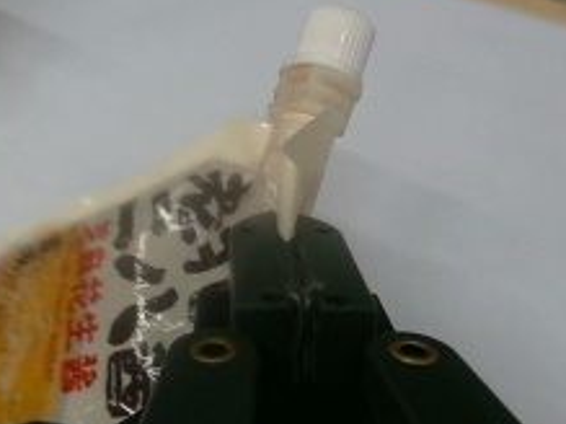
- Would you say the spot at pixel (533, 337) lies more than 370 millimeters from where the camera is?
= nope
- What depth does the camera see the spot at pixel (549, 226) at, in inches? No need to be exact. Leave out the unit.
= 8
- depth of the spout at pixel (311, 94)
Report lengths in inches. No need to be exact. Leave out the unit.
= 4
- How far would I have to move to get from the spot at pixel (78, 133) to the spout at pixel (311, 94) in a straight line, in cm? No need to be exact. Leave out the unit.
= 15
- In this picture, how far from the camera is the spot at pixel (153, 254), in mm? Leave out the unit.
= 114
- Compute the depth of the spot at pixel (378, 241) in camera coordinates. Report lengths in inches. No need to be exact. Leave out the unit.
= 8
